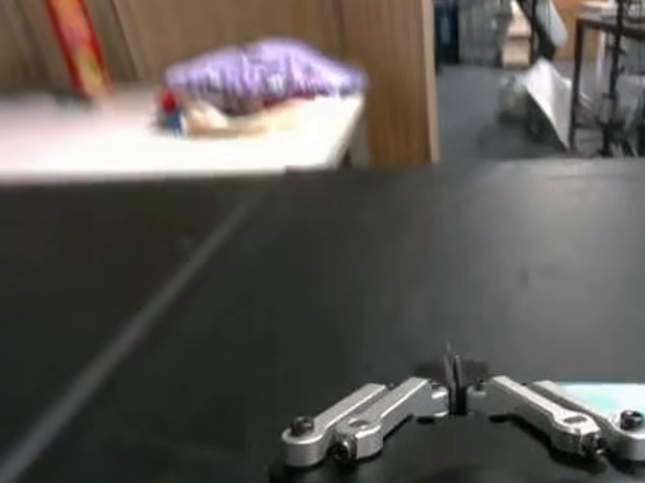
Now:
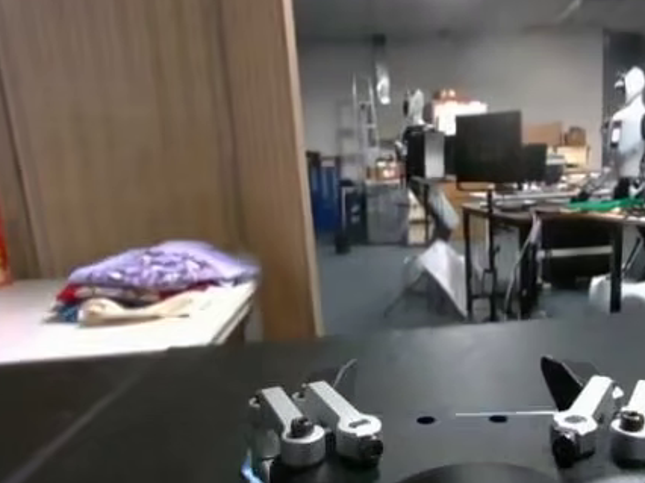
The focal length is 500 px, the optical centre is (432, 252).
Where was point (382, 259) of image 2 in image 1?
[474, 81]
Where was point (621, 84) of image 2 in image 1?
out of view
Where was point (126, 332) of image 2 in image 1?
[236, 146]
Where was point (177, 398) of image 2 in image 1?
[308, 230]
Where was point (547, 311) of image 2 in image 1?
out of view
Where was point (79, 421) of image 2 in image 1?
[200, 251]
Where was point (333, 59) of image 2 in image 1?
out of view
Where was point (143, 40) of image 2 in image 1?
out of view
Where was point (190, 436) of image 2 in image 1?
[334, 283]
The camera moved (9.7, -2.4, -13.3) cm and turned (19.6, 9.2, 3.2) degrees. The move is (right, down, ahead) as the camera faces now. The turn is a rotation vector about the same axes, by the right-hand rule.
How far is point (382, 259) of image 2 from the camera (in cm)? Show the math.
In image 1: (474, 81)
Lens distortion: small
With the camera's turn undone = (474, 81) rotated by (-19.6, -9.2, -3.2) degrees = (388, 259)
Disparity in x = 388 − 382 = 6 px, too small to triangulate
Estimated depth ≈ 536.9 cm
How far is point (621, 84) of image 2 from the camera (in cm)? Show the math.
In image 1: out of view, so can't triangulate
Estimated depth ≈ 288.4 cm
